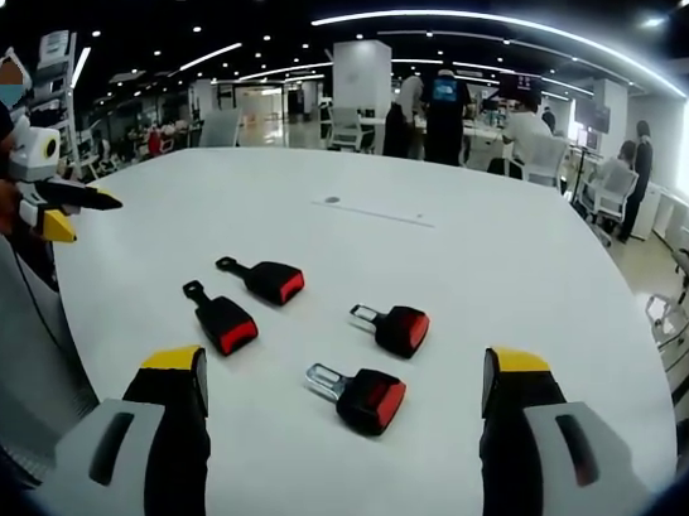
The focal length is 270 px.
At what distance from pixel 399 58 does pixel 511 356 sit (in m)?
6.924

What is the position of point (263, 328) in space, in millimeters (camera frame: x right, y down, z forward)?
(-96, 85, 301)

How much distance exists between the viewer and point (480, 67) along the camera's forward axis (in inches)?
178.32

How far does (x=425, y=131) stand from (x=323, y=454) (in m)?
3.116

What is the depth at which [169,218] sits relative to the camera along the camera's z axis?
0.573m

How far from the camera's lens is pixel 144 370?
0.249 feet

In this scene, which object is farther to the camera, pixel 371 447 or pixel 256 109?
pixel 256 109

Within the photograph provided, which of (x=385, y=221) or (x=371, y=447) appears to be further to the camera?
(x=385, y=221)

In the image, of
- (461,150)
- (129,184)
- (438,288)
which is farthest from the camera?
(461,150)

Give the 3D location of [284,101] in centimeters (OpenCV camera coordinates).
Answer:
(-140.3, -367.6, 541.7)

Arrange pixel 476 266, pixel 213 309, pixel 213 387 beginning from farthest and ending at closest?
pixel 476 266 → pixel 213 309 → pixel 213 387

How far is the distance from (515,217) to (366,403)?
0.633 m

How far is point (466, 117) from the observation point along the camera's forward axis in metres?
2.555

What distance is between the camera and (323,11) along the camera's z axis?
3336 mm

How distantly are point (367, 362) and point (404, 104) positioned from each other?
10.813 ft

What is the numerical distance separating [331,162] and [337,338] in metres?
0.908

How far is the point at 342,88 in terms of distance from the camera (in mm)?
4422

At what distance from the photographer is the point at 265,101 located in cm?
545.2

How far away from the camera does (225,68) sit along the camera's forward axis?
5187 millimetres

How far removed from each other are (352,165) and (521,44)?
593.7cm

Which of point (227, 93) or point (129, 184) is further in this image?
point (227, 93)

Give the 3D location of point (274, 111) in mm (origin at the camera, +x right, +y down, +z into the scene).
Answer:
(-1672, -3492, 5563)

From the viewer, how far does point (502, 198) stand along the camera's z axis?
2.376ft
